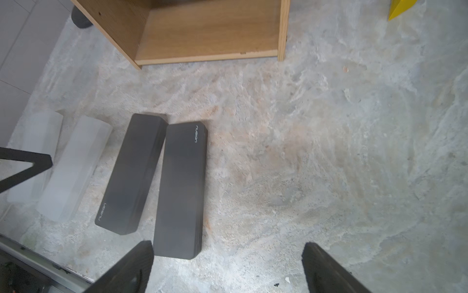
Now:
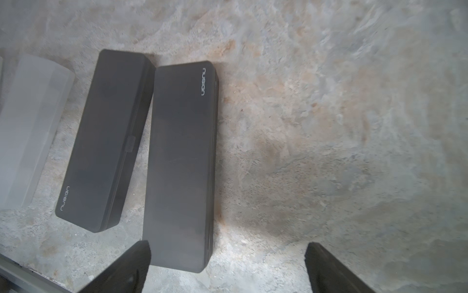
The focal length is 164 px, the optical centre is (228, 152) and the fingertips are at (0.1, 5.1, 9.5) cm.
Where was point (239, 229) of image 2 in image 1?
[220, 231]
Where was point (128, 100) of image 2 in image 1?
[149, 145]
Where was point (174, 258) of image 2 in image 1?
[173, 250]
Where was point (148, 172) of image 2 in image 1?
[159, 193]
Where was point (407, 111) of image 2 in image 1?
[323, 150]
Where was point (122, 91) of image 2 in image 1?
[145, 140]
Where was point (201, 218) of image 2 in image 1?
[193, 221]
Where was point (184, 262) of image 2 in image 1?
[179, 253]
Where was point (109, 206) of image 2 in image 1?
[132, 217]
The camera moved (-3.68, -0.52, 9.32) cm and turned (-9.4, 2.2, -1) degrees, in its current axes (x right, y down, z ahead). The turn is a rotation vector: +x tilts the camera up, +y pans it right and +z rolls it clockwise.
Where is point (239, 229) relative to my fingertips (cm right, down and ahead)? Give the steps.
In image 1: (220, 231)
Lens distortion: small, but non-square pixels can throw off triangulation
Depth ≈ 17.5 cm
Right of the camera ≈ 1.2 cm
Down from the camera ≈ 7.7 cm
From the fingertips = (right, down, depth) - fingertips = (1.2, 7.7, 17.5) - (0.1, 5.1, 9.5) = (1.1, 2.6, 8.0) cm
Between the fingers? no
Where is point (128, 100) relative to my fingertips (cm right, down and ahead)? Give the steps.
In image 1: (149, 145)
Lens distortion: small, but non-square pixels can throw off triangulation
Depth ≈ 19.6 cm
Right of the camera ≈ -11.9 cm
Down from the camera ≈ -5.8 cm
From the fingertips = (right, down, depth) - fingertips = (-11.9, -5.8, 19.6) - (0.1, 5.1, 9.5) = (-12.0, -10.9, 10.1) cm
Between the fingers? no
